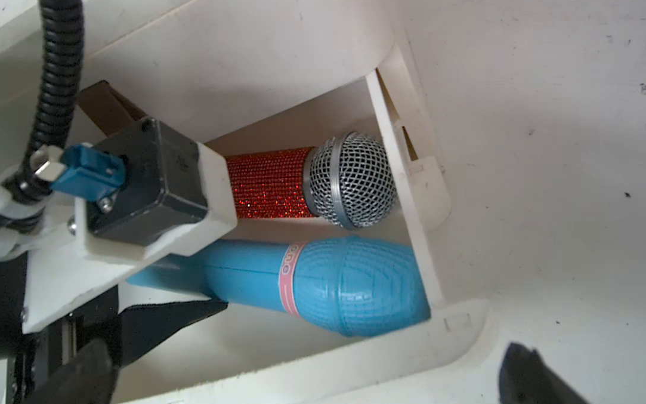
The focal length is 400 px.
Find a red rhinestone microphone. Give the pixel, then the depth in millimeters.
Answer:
(273, 185), 238 millimeters

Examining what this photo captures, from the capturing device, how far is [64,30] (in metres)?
0.096

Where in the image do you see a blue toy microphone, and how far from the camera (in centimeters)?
(342, 285), 20.2 centimeters

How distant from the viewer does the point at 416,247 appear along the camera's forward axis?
17.8 centimetres

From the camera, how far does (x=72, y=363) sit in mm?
88

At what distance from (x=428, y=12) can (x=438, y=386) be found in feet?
1.019

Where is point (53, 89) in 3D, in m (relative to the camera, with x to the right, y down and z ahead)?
(-0.075, -0.029, 0.104)

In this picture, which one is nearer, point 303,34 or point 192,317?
point 303,34

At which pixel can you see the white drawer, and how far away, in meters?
[280, 378], 0.172 meters

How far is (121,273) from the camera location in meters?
0.147

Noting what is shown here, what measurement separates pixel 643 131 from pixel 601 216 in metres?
0.066

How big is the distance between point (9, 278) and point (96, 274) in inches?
1.60

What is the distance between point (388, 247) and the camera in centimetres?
20.7

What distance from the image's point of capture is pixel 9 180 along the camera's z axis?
116 mm

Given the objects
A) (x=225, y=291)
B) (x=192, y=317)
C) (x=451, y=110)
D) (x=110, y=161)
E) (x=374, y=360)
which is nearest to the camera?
(x=110, y=161)

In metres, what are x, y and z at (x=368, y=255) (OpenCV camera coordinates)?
(0.022, 0.023, 0.205)

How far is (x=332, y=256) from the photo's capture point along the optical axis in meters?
0.211

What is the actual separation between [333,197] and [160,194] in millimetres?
108

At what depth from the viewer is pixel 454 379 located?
0.281 metres

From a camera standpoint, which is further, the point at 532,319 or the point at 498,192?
the point at 498,192
